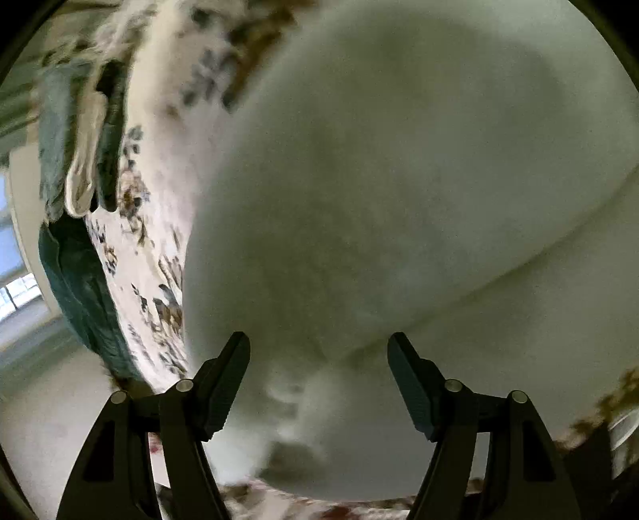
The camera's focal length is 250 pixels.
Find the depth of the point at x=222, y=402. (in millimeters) 77mm, roughly.
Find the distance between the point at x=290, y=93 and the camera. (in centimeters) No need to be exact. It's roughly 11cm from the lens.
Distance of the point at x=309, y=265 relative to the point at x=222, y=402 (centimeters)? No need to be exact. 9cm or so.
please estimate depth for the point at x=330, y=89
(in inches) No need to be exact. It's roughly 4in from the lens.
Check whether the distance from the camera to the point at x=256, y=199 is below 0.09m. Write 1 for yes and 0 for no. 0
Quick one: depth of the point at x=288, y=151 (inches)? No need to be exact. Looks like 5in.
